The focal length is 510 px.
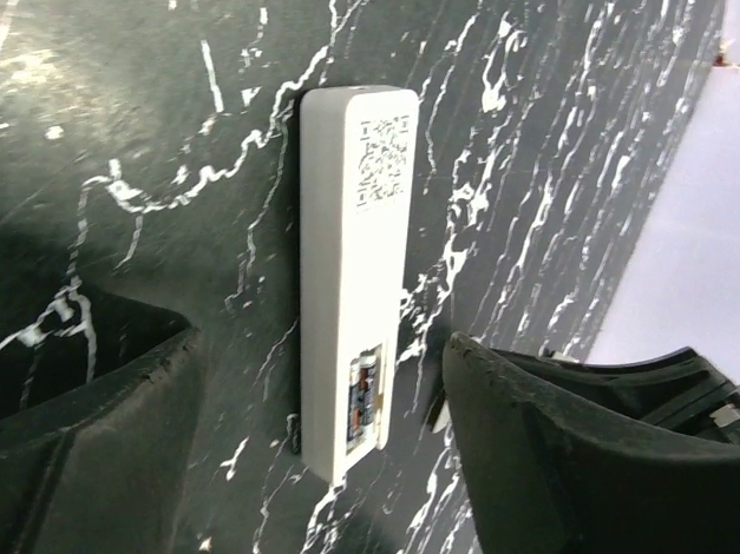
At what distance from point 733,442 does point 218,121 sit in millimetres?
243

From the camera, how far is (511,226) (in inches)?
12.57

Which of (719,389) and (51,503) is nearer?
(51,503)

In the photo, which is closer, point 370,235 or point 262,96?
point 262,96

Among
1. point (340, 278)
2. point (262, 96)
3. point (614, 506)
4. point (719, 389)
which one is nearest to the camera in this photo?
point (614, 506)

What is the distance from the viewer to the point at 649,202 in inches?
26.60

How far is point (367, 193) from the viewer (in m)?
0.16

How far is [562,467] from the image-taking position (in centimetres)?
7.8

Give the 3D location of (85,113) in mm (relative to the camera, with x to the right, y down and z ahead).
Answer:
(-60, -35, 104)

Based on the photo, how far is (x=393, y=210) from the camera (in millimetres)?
171

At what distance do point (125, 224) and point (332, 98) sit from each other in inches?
2.58

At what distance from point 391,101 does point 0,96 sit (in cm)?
9.9

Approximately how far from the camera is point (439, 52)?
20.0cm

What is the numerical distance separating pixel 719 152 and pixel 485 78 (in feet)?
2.23

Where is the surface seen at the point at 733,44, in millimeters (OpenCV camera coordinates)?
(496, -319, 733)

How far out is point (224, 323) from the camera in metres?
0.15

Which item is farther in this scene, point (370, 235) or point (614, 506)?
point (370, 235)

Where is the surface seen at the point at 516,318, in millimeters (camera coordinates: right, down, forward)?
(108, 31, 388)

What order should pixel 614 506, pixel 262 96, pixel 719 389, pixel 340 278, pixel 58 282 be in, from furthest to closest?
1. pixel 719 389
2. pixel 340 278
3. pixel 262 96
4. pixel 58 282
5. pixel 614 506

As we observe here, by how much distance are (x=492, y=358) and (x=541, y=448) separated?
0.116 feet

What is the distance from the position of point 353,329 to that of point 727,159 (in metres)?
0.78

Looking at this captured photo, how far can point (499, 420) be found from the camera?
0.345 feet

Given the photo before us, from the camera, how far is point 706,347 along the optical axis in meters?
0.69
